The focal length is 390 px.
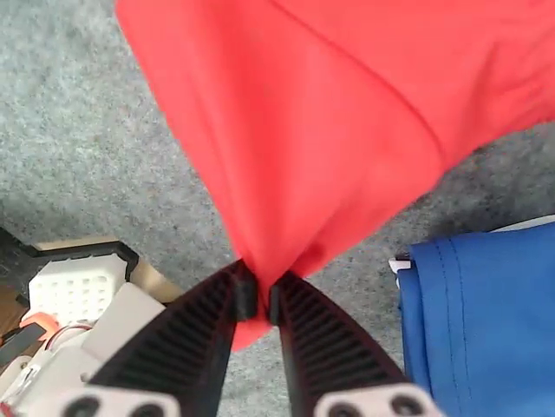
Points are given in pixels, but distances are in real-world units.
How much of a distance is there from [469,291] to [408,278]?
0.082 ft

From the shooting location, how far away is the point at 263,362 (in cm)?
27.0

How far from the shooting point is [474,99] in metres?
0.148

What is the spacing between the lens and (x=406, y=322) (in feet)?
0.571

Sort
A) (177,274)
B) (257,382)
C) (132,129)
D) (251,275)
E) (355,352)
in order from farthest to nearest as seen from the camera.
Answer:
1. (257,382)
2. (177,274)
3. (132,129)
4. (251,275)
5. (355,352)

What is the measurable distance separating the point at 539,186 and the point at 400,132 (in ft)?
0.265

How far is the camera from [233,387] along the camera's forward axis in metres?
0.288

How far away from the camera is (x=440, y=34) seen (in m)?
0.140

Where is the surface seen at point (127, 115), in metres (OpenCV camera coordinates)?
(-0.076, -0.045, 0.188)

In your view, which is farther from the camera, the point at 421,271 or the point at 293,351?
the point at 421,271

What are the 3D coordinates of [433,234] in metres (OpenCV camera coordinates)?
(0.076, 0.013, 0.202)

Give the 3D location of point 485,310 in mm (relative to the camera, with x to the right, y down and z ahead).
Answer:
(85, 43, 168)

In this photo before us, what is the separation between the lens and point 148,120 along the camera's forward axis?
188 mm

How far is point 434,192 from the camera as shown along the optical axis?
0.620 ft

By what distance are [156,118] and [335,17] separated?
9.5 cm

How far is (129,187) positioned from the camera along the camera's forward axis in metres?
0.209

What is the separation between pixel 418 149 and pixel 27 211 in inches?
8.46

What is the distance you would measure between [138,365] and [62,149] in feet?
0.521

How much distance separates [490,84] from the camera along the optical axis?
0.480ft

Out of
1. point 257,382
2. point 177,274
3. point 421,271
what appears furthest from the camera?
point 257,382

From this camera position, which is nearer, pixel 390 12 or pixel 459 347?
pixel 390 12

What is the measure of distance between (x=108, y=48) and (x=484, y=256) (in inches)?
7.25

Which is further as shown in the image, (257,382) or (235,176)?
(257,382)
